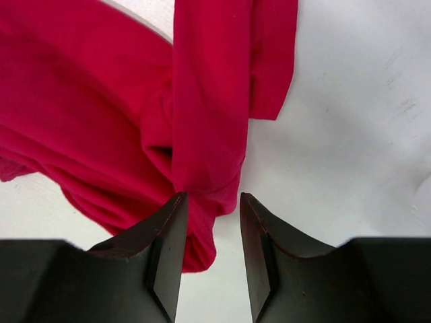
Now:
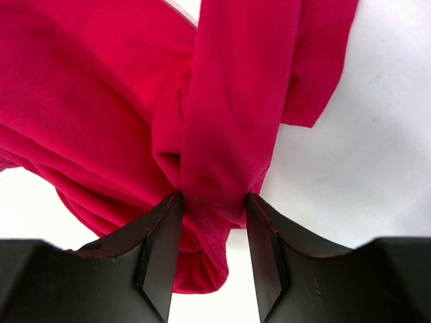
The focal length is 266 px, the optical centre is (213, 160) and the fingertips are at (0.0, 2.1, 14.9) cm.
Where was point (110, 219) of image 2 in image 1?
[110, 209]
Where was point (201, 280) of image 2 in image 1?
[192, 260]
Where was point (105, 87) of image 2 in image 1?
[101, 97]
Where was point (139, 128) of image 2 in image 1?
[130, 130]
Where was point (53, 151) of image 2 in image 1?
[59, 152]
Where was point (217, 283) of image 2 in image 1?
[206, 263]
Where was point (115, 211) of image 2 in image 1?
[114, 202]
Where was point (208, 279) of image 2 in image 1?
[198, 259]
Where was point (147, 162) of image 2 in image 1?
[138, 158]
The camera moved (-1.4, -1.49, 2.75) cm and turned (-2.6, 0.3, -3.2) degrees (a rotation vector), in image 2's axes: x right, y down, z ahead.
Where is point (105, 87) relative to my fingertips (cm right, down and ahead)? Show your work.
In image 1: (101, 97)
Lens distortion: small, but the shift is too small to rely on once the turn is undone
Depth by eye ≈ 14.9 cm
Right of the camera = (x - centre x) · depth / focal length = (105 - 213) · 14.9 / 266 = -6.0 cm
Down from the camera = (y - centre y) · depth / focal length = (87 - 160) · 14.9 / 266 = -4.1 cm
From the fingertips = (right, down, depth) - fingertips = (-6.0, -4.1, 14.9) - (0.0, 2.1, 14.9) = (-6.0, -6.2, 0.0) cm
Between the fingers? no
